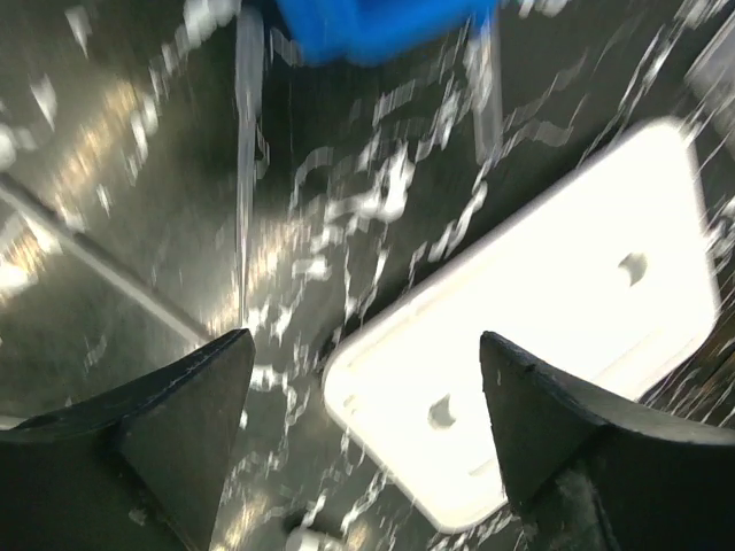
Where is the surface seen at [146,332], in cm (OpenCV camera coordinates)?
(-12.2, 2.9, 24.4)

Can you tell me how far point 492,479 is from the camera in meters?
0.37

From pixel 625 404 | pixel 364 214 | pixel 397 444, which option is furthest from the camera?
pixel 397 444

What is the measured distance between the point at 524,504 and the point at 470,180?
0.21m

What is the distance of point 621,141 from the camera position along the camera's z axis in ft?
0.93

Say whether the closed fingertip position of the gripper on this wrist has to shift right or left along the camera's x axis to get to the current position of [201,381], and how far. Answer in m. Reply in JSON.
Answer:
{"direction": "left", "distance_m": 0.037}

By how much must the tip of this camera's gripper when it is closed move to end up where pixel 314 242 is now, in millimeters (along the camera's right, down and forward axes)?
(-30, -40, 108)

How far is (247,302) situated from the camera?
0.26 m

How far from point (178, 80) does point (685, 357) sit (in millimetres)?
434

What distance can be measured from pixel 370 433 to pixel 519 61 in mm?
253

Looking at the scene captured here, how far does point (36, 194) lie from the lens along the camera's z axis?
0.671 feet

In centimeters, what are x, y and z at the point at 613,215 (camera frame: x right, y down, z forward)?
(17.4, -4.6, 31.7)

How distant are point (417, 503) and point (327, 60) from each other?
0.32 meters

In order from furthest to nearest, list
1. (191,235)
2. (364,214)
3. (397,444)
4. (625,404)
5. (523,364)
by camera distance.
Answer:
(397,444), (364,214), (191,235), (523,364), (625,404)

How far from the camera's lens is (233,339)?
5.09 inches

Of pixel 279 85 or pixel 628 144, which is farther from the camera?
pixel 628 144

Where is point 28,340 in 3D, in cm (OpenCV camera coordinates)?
(-17.4, 3.1, 22.6)

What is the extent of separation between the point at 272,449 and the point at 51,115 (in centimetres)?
22.7

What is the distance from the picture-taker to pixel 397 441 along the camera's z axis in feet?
1.06

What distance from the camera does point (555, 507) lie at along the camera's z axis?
0.286 feet

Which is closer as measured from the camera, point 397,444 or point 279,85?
point 279,85

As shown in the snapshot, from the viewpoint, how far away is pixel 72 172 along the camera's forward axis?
206 mm

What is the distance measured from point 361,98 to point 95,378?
0.689 ft

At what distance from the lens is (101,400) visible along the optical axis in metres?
0.08

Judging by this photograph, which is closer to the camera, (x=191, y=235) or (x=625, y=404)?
(x=625, y=404)

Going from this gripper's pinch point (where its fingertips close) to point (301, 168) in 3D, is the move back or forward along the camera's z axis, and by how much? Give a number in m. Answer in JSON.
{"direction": "forward", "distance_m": 0.090}

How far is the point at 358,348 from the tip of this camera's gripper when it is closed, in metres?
0.13
